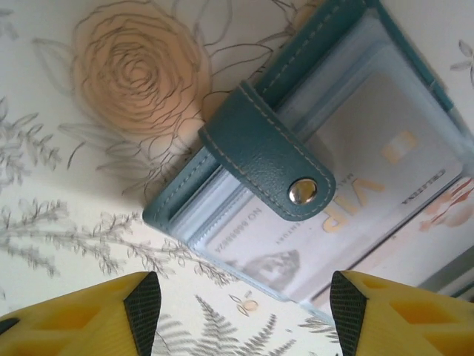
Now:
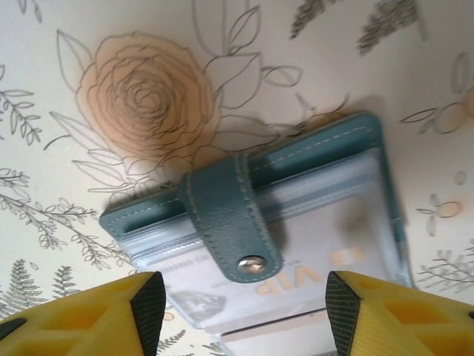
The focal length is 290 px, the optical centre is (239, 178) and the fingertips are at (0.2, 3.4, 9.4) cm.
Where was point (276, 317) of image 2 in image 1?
[357, 255]
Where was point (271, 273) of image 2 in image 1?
[327, 195]
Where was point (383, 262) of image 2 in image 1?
[441, 136]
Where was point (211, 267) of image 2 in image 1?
[267, 219]
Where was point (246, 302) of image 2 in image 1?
[318, 247]
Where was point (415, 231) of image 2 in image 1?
[459, 94]
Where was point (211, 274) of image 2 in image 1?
[270, 228]
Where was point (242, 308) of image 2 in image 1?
[318, 257]
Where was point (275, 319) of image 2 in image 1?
[358, 258]
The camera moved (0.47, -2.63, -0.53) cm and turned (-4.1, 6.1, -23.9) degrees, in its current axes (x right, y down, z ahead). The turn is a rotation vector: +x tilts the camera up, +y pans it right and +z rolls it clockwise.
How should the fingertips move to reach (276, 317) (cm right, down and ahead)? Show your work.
Match in image 1: (357, 255)
Lens distortion: small
Without the rotation = (357, 255) rotated by (4.1, -6.1, 23.9) degrees = (287, 264)
Disparity in y = 264 - 317 = -53 px
Pixels from centre = 264 - 178 = 86 px
Depth = (focal length · move down - pixels from centre · move ahead) / disparity = (290 · (-2.63) - 86 · (-0.53)) / (-53) = (-762.7 - (-45.58)) / (-53) = -717.12 / (-53) = 13.5 cm
Right of the camera = (x - centre x) · depth / focal length = (276 - 239) · 13.5 / 290 = 1.7 cm
Down from the camera = (y - centre y) · depth / focal length = (317 - 178) · 13.5 / 290 = 6.5 cm
Offset = (right, down, depth) - fingertips = (1.7, 6.5, 13.5) - (0.2, 3.4, 9.4) = (1.5, 3.1, 4.1) cm
Between the fingers? no
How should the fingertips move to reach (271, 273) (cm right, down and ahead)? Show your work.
Match in image 1: (327, 195)
Lens distortion: small
Without the rotation = (327, 195) rotated by (4.1, -6.1, 23.9) degrees = (285, 202)
Disparity in y = 202 - 273 = -71 px
Pixels from centre = 202 - 178 = 24 px
Depth = (focal length · move down - pixels from centre · move ahead) / disparity = (290 · (-2.63) - 24 · (-0.53)) / (-71) = (-762.7 - (-12.72)) / (-71) = -749.98 / (-71) = 10.6 cm
Right of the camera = (x - centre x) · depth / focal length = (271 - 239) · 10.6 / 290 = 1.2 cm
Down from the camera = (y - centre y) · depth / focal length = (273 - 178) · 10.6 / 290 = 3.5 cm
Offset = (right, down, depth) - fingertips = (1.2, 3.5, 10.6) - (0.2, 3.4, 9.4) = (1.0, 0.1, 1.2) cm
Between the fingers? maybe
